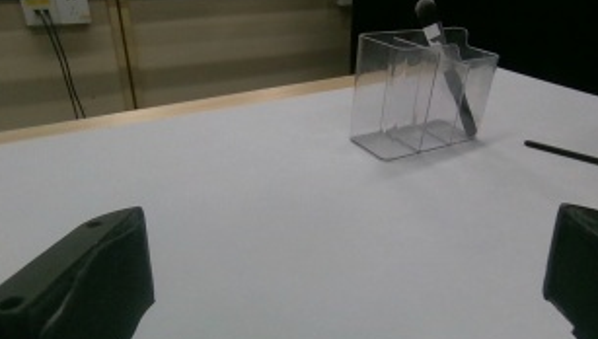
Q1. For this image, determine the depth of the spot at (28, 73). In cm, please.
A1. About 125.5 cm.

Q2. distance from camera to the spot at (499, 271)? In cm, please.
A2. The spot at (499, 271) sits about 25.5 cm away.

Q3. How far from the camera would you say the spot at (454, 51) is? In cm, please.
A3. Approximately 35.9 cm.

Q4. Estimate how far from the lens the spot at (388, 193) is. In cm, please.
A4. It's 33.3 cm away.

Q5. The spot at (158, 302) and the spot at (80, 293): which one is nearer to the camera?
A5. The spot at (80, 293), it seems.

